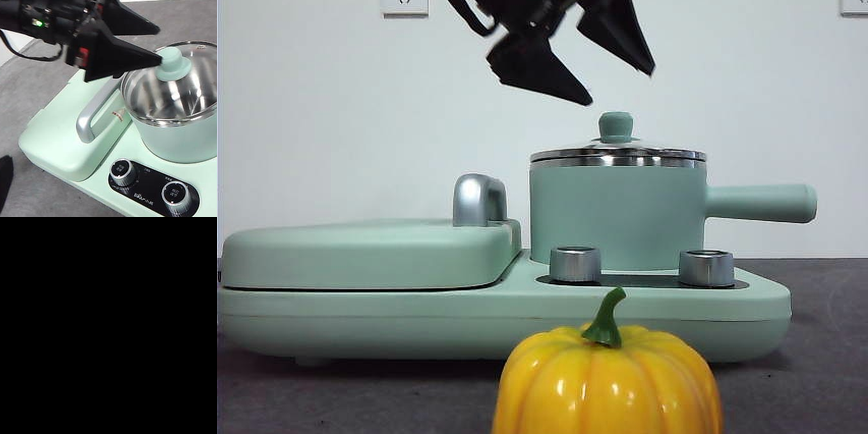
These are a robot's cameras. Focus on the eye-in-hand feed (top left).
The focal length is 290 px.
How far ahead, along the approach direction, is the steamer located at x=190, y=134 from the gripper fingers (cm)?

20.2 cm

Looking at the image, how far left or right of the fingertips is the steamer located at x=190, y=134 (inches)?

right: 3.4 in

